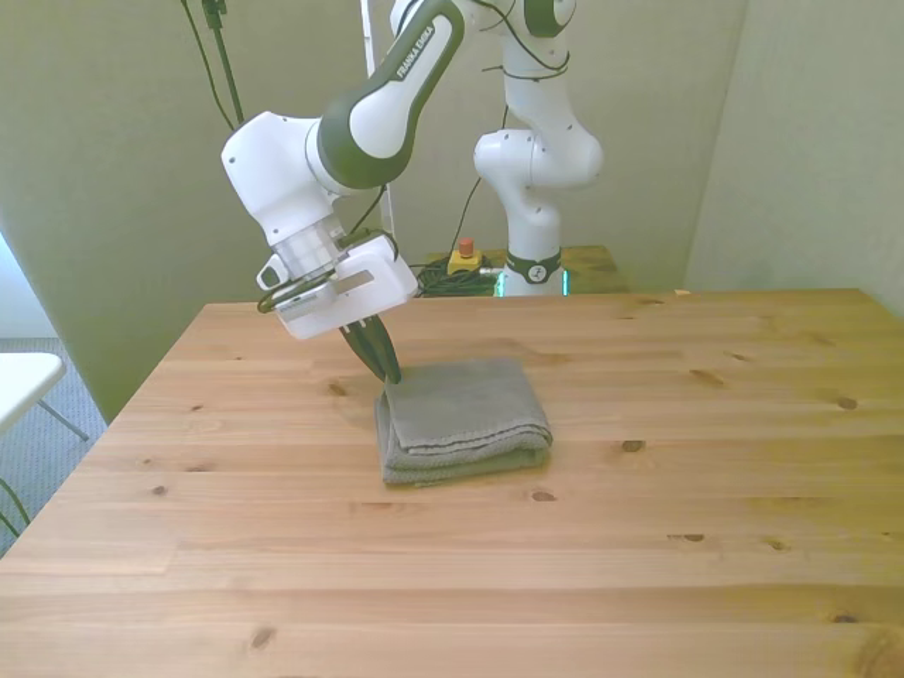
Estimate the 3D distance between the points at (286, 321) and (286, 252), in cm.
12.5
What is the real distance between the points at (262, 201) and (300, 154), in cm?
7.2
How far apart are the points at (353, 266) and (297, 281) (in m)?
0.088
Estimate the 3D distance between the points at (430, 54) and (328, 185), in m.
0.185
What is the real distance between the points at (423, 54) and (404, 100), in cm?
6.4
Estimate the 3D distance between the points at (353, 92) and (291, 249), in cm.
18.3
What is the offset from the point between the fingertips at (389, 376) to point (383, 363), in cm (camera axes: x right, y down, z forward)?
-0.5, -1.8, -2.3
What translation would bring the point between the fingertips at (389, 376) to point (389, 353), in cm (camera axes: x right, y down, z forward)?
0.2, -3.1, -1.8
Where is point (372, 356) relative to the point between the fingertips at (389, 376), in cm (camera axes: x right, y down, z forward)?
-2.1, -2.7, -1.1
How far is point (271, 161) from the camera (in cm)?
60.3
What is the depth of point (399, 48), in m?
0.598
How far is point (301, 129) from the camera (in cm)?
64.2
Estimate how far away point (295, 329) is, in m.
0.734
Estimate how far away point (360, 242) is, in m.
0.640
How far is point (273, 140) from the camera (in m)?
0.605
